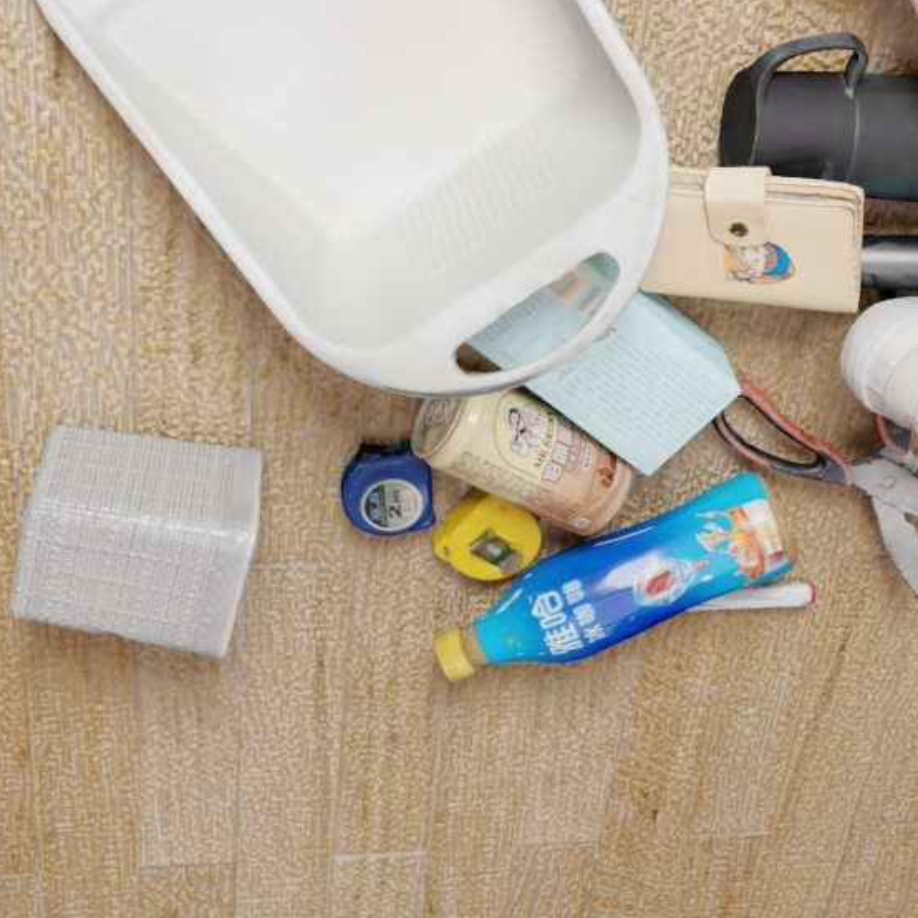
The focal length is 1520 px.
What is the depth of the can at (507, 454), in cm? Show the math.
Opposite edges: (420, 404), (626, 497)
Real span ≈ 12.6 cm
Span in the image = √((626 − 420)² + (497 − 404)²) = 226 px
Depth = focal length × real span ÷ span in the image = 1520 × 12.6 ÷ 226 = 84.7 cm
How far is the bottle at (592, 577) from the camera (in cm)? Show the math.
Opposite edges: (436, 657), (778, 520)
Real span ≈ 21.9 cm
Span in the image = √((778 − 436)² + (657 − 520)²) = 368 px
Depth = focal length × real span ÷ span in the image = 1520 × 21.9 ÷ 368 = 90.5 cm
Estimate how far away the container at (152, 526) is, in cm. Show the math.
Opposite edges: (25, 505), (253, 552)
Real span ≈ 12.4 cm
Span in the image = √((253 − 25)² + (552 − 505)²) = 233 px
Depth = focal length × real span ÷ span in the image = 1520 × 12.4 ÷ 233 = 80.9 cm
